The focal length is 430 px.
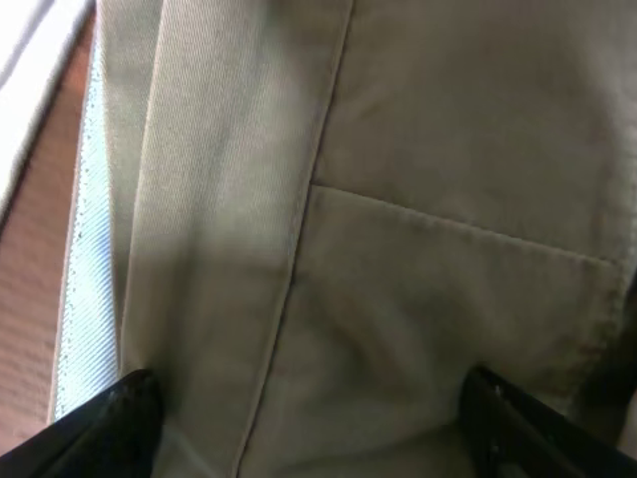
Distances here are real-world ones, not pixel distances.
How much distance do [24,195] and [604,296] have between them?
136 millimetres

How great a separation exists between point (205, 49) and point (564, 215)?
90 millimetres

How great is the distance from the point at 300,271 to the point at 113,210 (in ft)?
0.146

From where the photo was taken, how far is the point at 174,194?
0.096 m

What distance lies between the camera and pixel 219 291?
97mm

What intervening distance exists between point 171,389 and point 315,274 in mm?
42

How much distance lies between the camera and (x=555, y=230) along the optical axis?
99 mm

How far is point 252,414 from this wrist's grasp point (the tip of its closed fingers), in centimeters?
1.4

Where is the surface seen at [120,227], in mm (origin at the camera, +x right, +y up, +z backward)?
(-45, 3, -97)

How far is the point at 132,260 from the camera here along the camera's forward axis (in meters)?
0.096

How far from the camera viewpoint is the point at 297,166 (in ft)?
0.322

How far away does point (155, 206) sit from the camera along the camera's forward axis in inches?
3.79

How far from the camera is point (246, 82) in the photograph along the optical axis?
0.319 feet

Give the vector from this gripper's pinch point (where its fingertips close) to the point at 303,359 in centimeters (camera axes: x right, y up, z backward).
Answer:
(-0.1, 0.7, -0.2)

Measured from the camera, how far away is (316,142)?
0.323 feet

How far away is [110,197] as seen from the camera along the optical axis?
97mm

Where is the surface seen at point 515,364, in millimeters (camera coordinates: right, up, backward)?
(45, -29, -99)

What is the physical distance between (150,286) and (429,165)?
6.9cm

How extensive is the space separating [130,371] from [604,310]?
0.108 m

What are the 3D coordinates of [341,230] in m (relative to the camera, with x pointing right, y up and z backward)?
(0.005, 0.002, -0.099)

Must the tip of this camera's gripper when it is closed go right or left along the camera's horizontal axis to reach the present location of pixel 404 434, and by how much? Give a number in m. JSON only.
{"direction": "right", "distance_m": 0.022}
